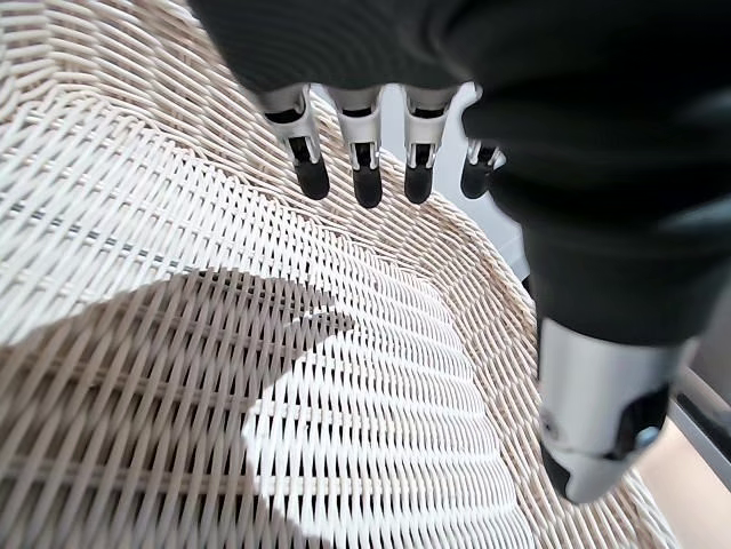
Prompt: Distance of the spot at pixel (x=189, y=272) from the lens? [inches] Number only.
Response: 5.9

Prompt: Tell me how far into the scene the spot at pixel (x=127, y=519) sits, measured from the camera. [inches] Number only.
Response: 3.6

Prompt: Say the depth of the spot at pixel (x=436, y=344). [inches] Number only.
Response: 10.0

Prompt: Relative to the spot at pixel (x=200, y=16), how far back does the spot at pixel (x=74, y=261) sit? [inches] Number only.
Response: 2.1

